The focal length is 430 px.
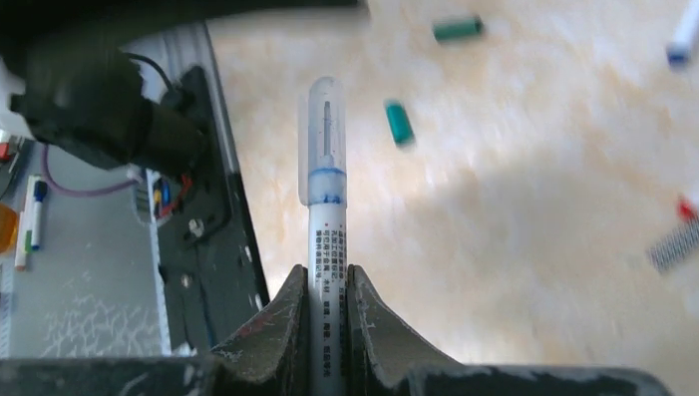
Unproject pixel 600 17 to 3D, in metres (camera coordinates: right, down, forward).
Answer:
(0.142, -0.102, 0.247)

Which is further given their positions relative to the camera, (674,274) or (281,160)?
(281,160)

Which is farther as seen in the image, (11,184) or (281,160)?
(11,184)

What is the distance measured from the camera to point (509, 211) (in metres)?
0.250

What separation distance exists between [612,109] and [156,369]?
0.852 ft

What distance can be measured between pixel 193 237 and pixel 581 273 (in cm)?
31.7

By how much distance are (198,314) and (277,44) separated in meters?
0.257

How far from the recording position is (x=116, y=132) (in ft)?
1.115

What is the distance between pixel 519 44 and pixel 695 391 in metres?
0.205

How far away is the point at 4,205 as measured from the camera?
65.0 cm

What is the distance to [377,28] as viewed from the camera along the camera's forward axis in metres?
0.343

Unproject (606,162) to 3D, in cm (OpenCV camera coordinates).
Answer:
(13.5, -1.9, 22.7)

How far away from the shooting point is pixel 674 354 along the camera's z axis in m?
0.191

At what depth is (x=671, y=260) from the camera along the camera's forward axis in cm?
20.0

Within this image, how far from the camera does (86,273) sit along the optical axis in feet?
1.647

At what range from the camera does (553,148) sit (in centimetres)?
24.4

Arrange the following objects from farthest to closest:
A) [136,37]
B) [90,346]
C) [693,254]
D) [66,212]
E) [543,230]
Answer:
[66,212], [90,346], [543,230], [693,254], [136,37]

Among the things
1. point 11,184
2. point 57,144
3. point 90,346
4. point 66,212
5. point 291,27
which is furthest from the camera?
point 11,184

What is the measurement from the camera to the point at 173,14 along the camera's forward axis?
13.4cm

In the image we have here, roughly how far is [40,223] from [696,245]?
2.397 ft

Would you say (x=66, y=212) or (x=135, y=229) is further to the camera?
(x=66, y=212)

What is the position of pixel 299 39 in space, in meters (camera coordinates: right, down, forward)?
(-0.045, -0.143, 0.394)

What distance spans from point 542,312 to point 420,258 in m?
0.078
